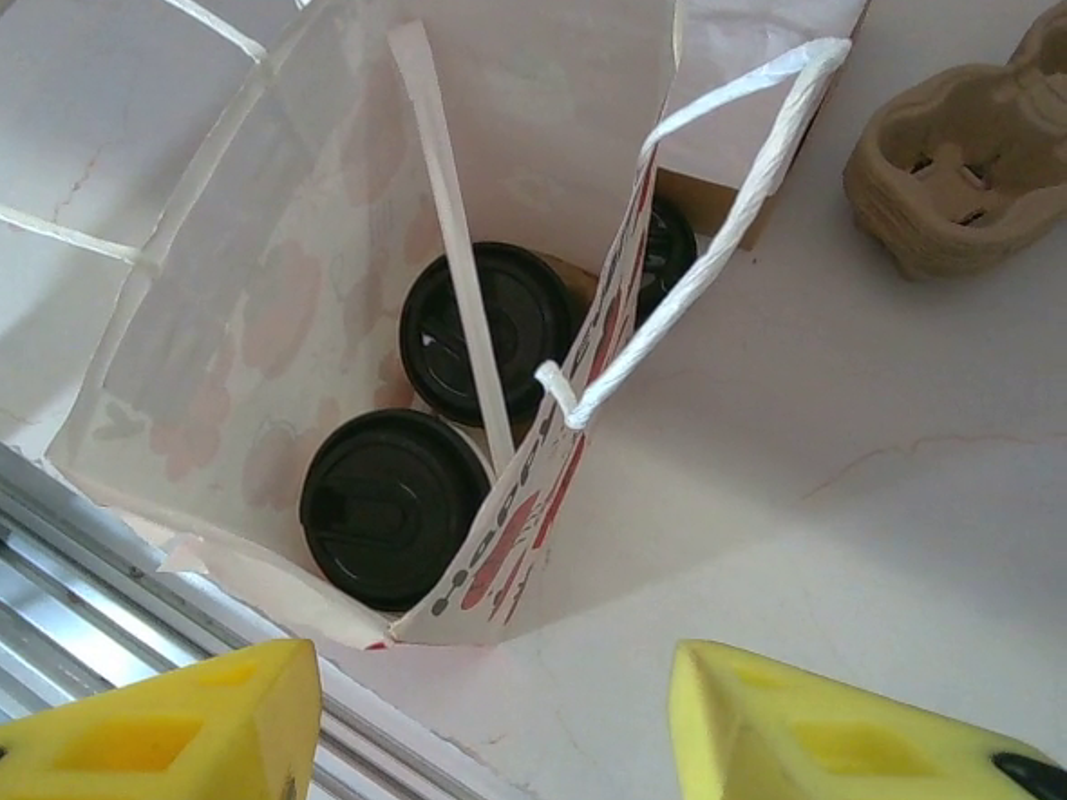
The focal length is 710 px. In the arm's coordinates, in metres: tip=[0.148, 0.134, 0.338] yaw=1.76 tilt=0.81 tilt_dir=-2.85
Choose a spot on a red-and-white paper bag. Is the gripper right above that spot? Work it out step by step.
Red-and-white paper bag: at (217, 332)
Where the gripper would land: (557, 673)
Error right in the picture ≈ -0.111 m
Error up in the picture ≈ 0.114 m
Picture right, in the arm's axes = (cos(yaw), sin(yaw)) = (cos(1.76), sin(1.76)) = (-0.188, 0.982)
Picture up, in the arm's axes = (-sin(yaw), cos(yaw)) = (-0.982, -0.188)
Move = error right · picture right + error up · picture up = -0.111 · (-0.188, 0.982) + 0.114 · (-0.982, -0.188) = (-0.091, -0.130) m
Target = tip + move = (0.148, 0.134) + (-0.091, -0.130) = (0.057, 0.004) m
Length of the move = √((-0.091)² + (-0.130)²) = 0.159 m
Lined up (within 0.02 m)? 0.159 ≥ 0.02, so no
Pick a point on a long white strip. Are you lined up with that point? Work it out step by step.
Long white strip: at (453, 261)
Where the gripper would land: (557, 673)
Error right in the picture ≈ -0.035 m
Error up in the picture ≈ 0.167 m
Picture right, in the arm's axes = (cos(yaw), sin(yaw)) = (cos(1.76), sin(1.76)) = (-0.188, 0.982)
Picture up, in the arm's axes = (-sin(yaw), cos(yaw)) = (-0.982, -0.188)
Move = error right · picture right + error up · picture up = -0.035 · (-0.188, 0.982) + 0.167 · (-0.982, -0.188) = (-0.157, -0.066) m
Target = tip + move = (0.148, 0.134) + (-0.157, -0.066) = (-0.009, 0.068) m
Length of the move = √((-0.157)² + (-0.066)²) = 0.170 m
Lined up (within 0.02 m)? 0.170 ≥ 0.02, so no
